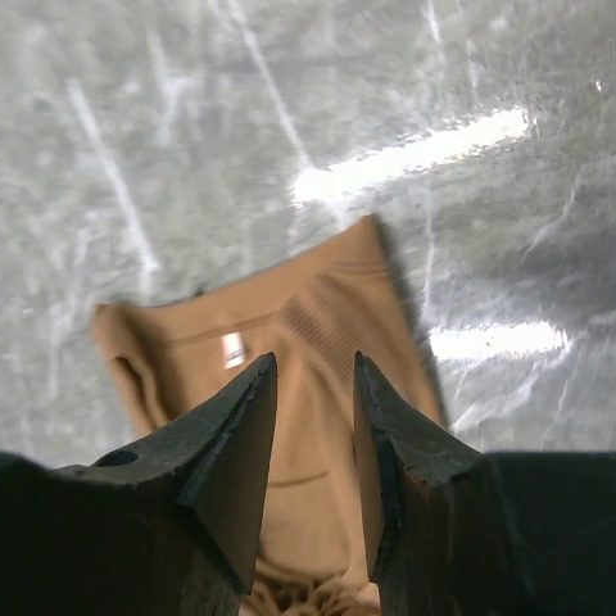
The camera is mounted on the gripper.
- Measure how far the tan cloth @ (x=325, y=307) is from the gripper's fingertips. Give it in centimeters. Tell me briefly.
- Distance is 4.5 cm.
